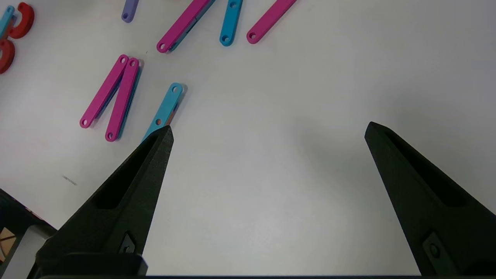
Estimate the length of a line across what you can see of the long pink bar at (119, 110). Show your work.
Physical size: about 12.8 cm
Edges: (110, 141), (135, 58)
Size in the image = sqrt((135 - 110)^2 + (141 - 58)^2) = 87 px
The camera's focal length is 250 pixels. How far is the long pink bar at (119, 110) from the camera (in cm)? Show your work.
Distance = focal length * physical size / size in the image = 250 * 12.8 / 87 = 36.8 cm
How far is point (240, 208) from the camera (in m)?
0.302
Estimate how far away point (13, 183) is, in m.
0.420
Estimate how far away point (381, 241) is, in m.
0.255
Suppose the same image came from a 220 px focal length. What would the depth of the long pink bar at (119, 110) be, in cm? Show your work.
Distance = focal length * physical size / size in the image = 220 * 12.8 / 87 = 32.4 cm
